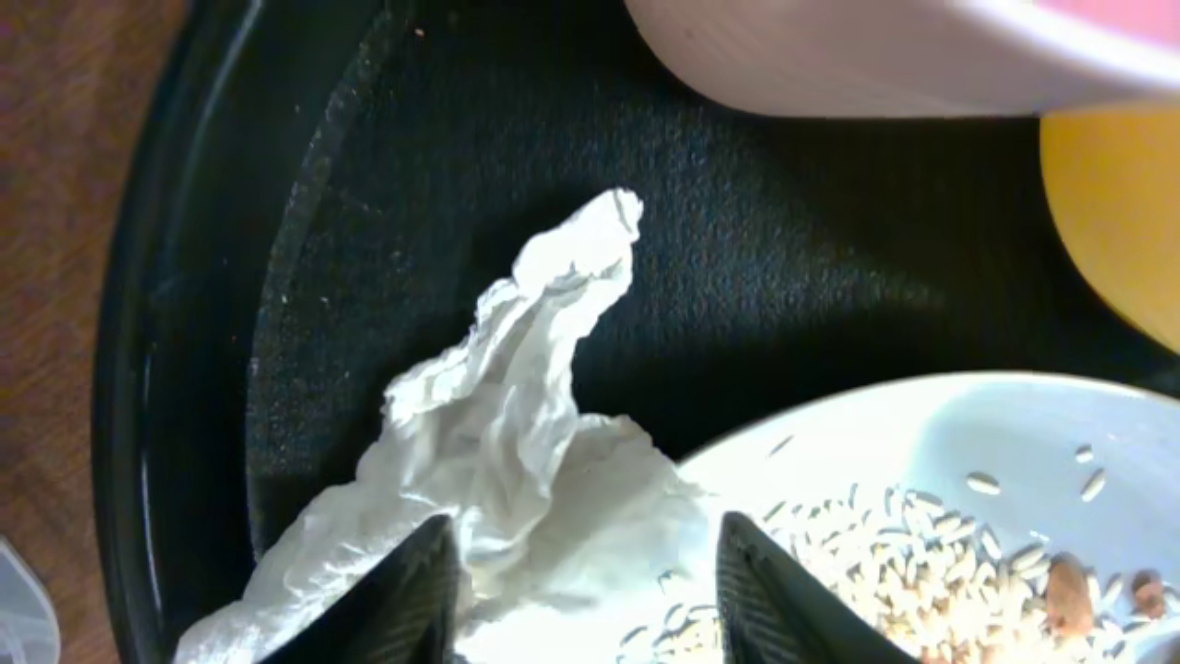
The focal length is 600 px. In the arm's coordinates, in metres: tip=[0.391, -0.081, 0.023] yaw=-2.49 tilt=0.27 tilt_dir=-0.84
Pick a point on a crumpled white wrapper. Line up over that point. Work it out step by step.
Crumpled white wrapper: pixel (526, 425)
Where the gripper would land: (589, 498)
Offset right in the picture ≈ -0.011 m
Offset up in the picture ≈ 0.013 m
Picture right, in the arm's axes = (cos(yaw), sin(yaw)) = (cos(-2.49), sin(-2.49)) = (-0.795, -0.606)
Picture up, in the arm's axes = (-sin(yaw), cos(yaw)) = (0.606, -0.795)
Move = offset right × picture right + offset up × picture up = -0.011 × (-0.795, -0.606) + 0.013 × (0.606, -0.795) = (0.017, -0.004) m
New position = tip + move = (0.391, -0.081) + (0.017, -0.004) = (0.408, -0.085) m
Length of the move = √(0.017² + (-0.004)²) = 0.017 m
Lined up before the move (within 0.02 m)? 0.017 < 0.02, so yes
